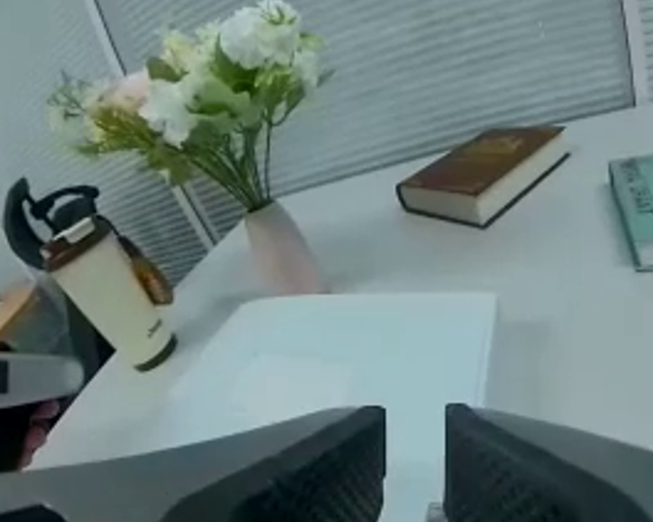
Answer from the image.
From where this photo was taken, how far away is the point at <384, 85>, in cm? 70.2 cm from the camera.
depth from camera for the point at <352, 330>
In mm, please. Roughly 287 mm from the viewpoint.
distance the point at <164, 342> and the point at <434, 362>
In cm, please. Approximately 37.9 cm.
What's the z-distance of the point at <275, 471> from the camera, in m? Estimated at 0.077 m.
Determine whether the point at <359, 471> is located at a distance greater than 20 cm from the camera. No.
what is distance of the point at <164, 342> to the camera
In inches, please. Depth: 19.1 in.
